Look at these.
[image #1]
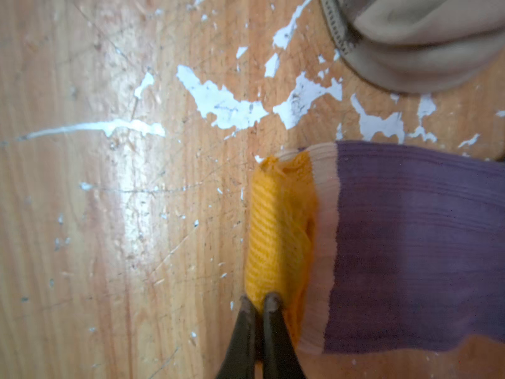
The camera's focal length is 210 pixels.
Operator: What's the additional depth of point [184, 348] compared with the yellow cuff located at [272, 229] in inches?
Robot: 0.8 inches
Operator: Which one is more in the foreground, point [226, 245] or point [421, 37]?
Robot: point [421, 37]
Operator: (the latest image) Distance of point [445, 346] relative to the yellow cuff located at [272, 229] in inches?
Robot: 5.0 inches
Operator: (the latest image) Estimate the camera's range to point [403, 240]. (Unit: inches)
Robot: 4.1 inches
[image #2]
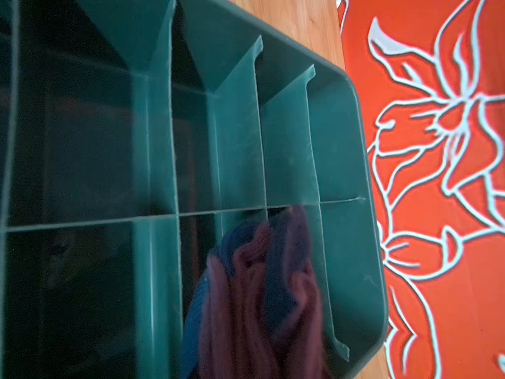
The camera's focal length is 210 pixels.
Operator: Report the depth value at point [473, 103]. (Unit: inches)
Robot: 10.7 inches
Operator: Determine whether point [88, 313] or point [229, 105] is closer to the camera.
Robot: point [88, 313]
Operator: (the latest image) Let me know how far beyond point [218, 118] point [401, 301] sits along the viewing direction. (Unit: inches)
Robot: 5.7 inches
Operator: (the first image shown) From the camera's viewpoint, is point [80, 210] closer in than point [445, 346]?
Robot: yes
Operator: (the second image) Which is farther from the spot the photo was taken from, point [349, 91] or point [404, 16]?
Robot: point [404, 16]
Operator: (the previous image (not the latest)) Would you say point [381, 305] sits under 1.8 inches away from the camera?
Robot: no
